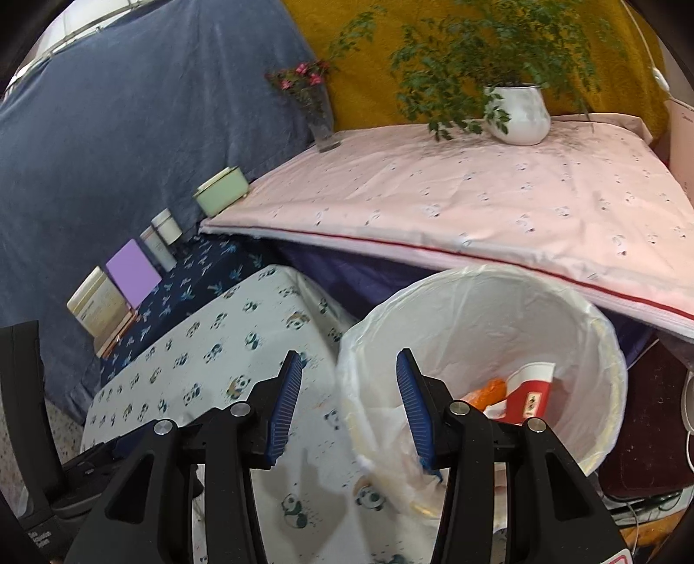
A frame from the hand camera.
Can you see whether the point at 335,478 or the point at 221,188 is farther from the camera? The point at 221,188
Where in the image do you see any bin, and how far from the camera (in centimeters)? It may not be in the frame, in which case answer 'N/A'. 577,313, 17.9 cm
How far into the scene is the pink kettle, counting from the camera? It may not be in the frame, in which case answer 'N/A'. N/A
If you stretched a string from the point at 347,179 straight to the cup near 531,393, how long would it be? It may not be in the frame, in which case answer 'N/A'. 54.9 cm
